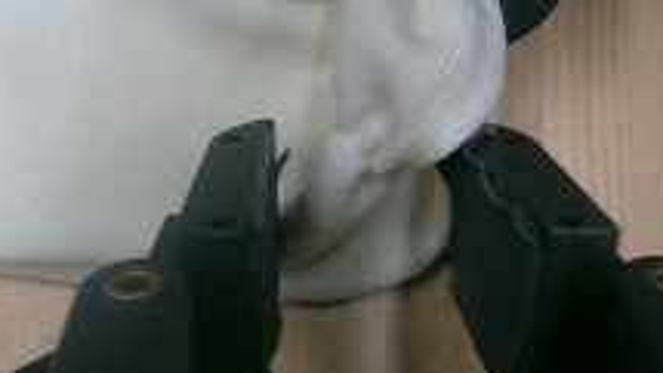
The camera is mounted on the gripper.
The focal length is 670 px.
Which is closer to where the photo was taken from, the sock located at (26, 90) or point (572, 235)?
point (572, 235)
Which is closer to where the photo was taken from, point (263, 285) or point (35, 180)?
point (263, 285)
Which is closer to where the photo was taken from, point (461, 340) or point (528, 282)?
point (528, 282)
